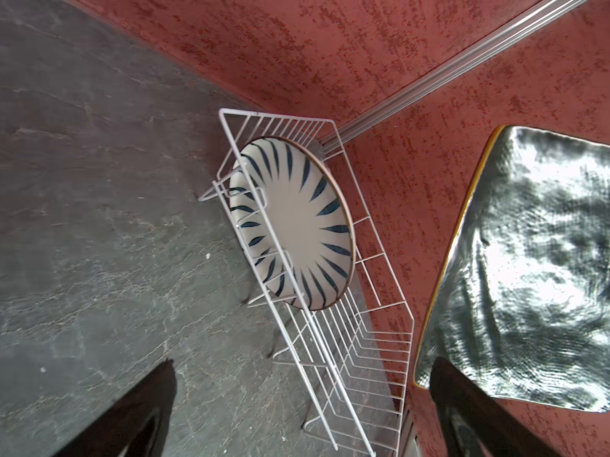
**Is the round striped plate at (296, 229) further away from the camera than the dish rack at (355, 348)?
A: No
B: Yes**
A

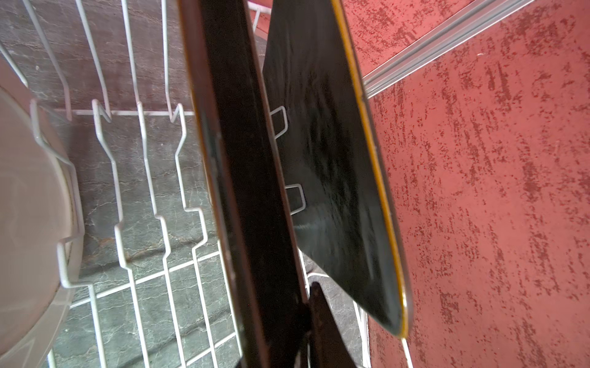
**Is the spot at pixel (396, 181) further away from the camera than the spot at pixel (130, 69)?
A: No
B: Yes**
B

